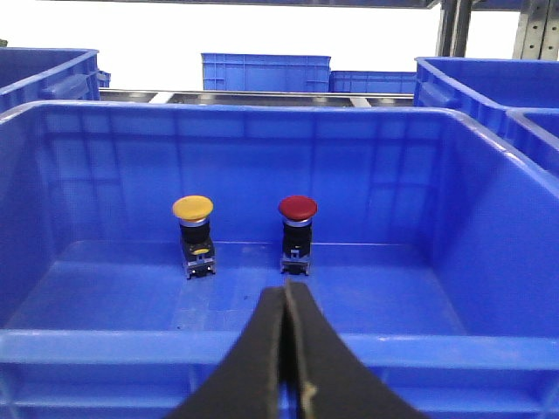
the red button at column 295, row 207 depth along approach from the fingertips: 27 cm
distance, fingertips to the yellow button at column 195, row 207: 29 cm
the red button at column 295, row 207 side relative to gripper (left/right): right
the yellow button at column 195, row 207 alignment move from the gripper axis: 8 cm left and 7 cm down
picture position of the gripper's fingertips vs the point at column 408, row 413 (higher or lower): higher
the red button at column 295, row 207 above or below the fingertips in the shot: above
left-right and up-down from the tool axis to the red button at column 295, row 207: 2 cm right and 8 cm down
